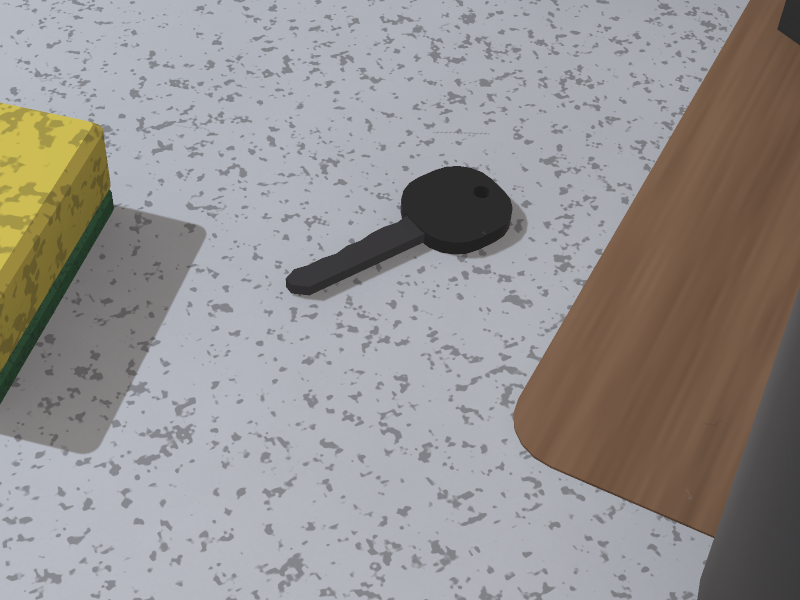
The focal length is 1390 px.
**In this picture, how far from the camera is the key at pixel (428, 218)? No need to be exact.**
Close to 31 cm.

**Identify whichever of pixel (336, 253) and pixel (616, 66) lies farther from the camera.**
Looks like pixel (616, 66).

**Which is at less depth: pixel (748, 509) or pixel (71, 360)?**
Pixel (748, 509).

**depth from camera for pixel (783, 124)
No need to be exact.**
Estimated at 35 cm.

